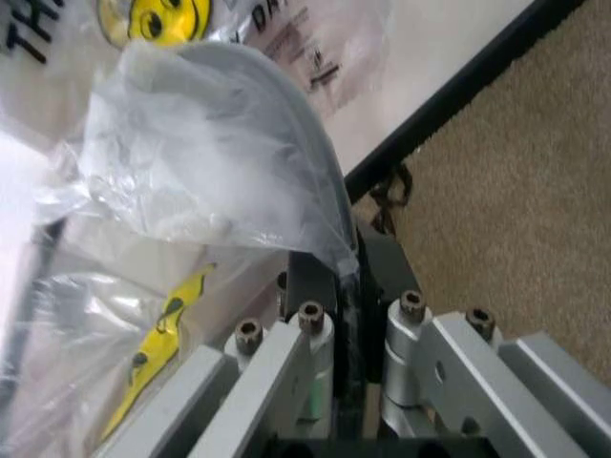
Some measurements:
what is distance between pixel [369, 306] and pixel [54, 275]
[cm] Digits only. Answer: 18.5
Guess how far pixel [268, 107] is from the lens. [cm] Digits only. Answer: 12.3
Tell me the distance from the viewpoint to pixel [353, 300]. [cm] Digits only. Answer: 10.4
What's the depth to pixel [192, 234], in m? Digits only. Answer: 0.127
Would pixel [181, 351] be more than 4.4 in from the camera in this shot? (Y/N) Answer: Y.
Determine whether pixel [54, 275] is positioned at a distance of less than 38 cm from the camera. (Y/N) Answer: Y.
